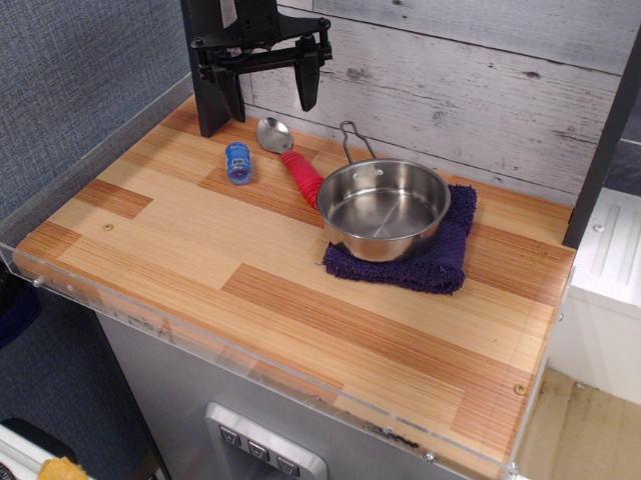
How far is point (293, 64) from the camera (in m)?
0.467
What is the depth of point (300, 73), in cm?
46.3
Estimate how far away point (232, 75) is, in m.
0.456
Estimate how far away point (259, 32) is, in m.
0.437
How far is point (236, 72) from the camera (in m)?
0.458
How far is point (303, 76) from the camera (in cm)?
46.5
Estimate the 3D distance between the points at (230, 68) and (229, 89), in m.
0.017
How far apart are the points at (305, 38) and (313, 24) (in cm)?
1.3
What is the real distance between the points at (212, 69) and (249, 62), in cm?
2.9
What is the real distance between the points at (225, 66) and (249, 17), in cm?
4.2
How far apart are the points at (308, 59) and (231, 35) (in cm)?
6.0
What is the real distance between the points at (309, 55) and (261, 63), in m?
0.038
